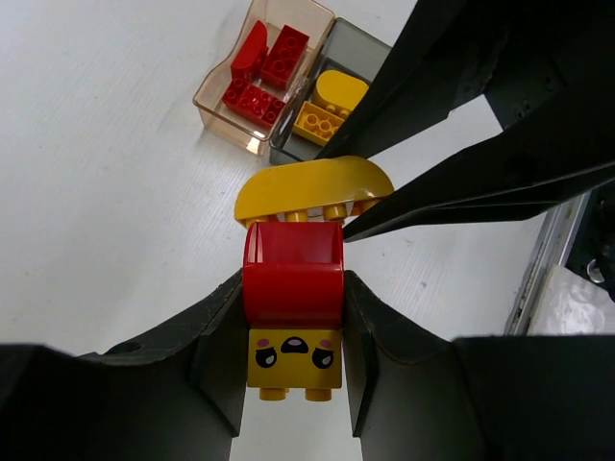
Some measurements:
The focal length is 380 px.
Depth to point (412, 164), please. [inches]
17.8 in
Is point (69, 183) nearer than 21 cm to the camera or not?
nope
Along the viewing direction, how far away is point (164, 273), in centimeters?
38.7 cm
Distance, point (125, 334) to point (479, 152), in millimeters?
377 mm
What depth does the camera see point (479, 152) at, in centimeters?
10.3 cm
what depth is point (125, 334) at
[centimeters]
37.4 cm
